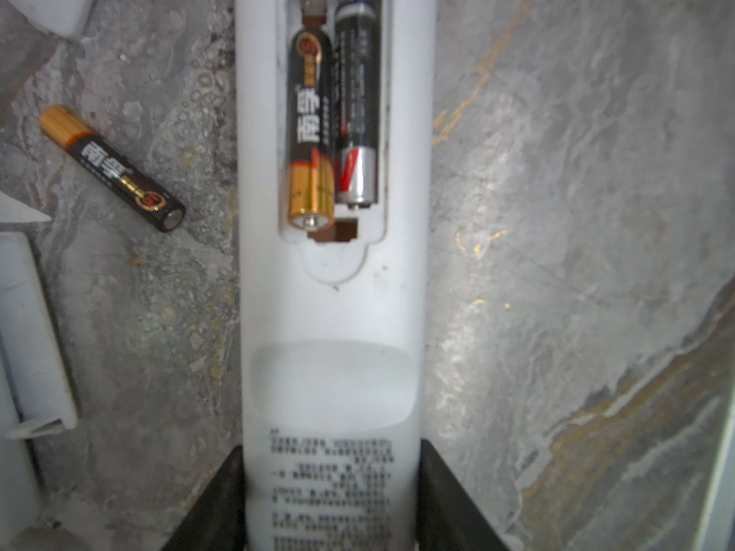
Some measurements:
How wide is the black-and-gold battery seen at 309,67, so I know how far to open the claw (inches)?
0.4
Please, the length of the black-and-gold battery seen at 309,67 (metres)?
0.044
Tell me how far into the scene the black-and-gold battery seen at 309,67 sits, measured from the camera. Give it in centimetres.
7.0
